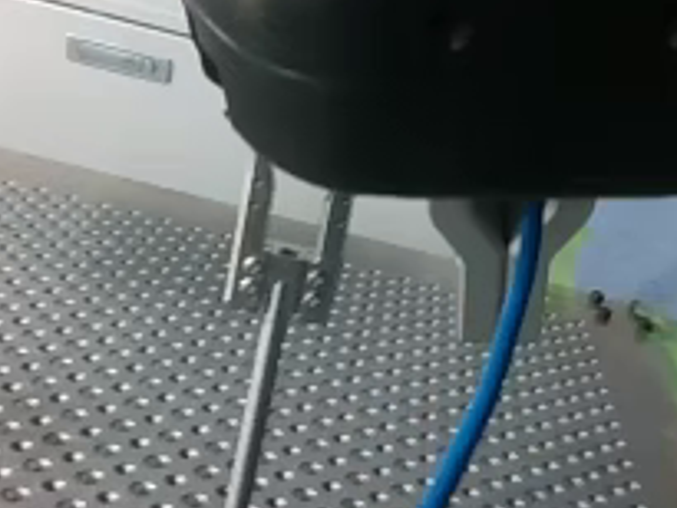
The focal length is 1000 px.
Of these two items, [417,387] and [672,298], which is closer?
[417,387]

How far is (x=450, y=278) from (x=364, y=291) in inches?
3.26

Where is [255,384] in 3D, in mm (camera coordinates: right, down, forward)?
(-26, 41, 320)

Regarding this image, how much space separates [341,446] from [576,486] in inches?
4.45

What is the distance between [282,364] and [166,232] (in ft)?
0.554

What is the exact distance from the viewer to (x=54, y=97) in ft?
3.868

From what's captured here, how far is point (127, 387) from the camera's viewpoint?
0.459m

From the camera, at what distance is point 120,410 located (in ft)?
1.438

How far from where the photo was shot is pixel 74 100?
1178 mm

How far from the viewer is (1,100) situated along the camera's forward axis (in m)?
1.188

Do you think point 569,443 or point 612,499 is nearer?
point 612,499

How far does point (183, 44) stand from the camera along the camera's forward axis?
1141mm

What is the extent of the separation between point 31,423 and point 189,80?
2.575ft

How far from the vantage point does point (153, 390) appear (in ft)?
1.508

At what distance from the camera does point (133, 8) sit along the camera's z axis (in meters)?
1.141

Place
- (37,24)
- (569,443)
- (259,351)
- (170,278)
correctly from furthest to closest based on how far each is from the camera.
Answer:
1. (37,24)
2. (170,278)
3. (569,443)
4. (259,351)

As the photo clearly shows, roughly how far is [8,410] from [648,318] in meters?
0.436

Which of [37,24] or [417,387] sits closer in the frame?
[417,387]

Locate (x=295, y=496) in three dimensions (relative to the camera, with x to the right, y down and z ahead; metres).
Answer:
(-0.017, 0.099, 0.409)

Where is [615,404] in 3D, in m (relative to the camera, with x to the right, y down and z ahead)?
(0.156, 0.085, 0.554)

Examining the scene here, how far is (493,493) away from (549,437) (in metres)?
0.073

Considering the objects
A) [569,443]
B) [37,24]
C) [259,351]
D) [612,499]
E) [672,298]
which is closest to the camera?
[259,351]

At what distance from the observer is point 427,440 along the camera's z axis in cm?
47.5
